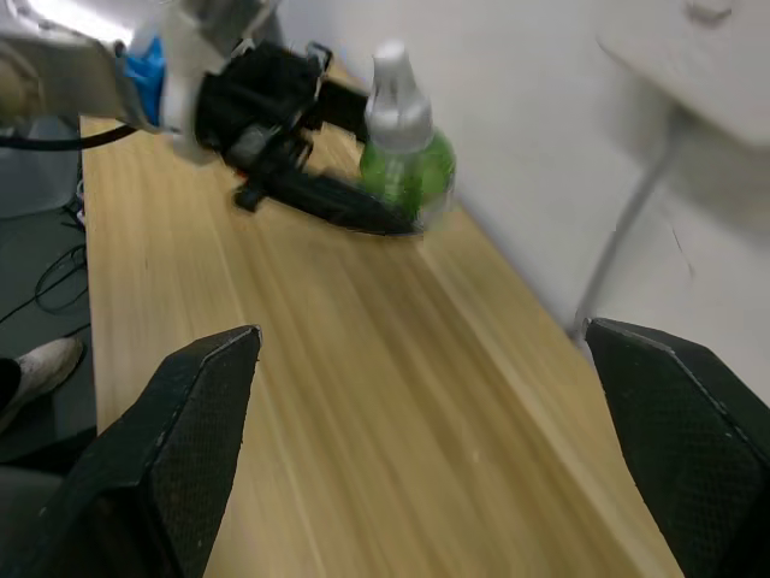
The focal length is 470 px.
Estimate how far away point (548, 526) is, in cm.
26.7
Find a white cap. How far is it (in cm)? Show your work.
Pixel: (400, 114)
Opposite edges: (368, 100), (422, 94)
Apparent size = sqrt((422 - 368)^2 + (100 - 94)^2) = 54 px
Real size: about 2.4 cm
Depth = focal length * real size / apparent size = 470 * 2.4 / 54 = 20.9 cm
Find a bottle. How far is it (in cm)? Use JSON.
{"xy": [407, 159], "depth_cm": 21.1}
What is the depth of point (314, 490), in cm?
28.2
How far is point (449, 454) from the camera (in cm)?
29.4
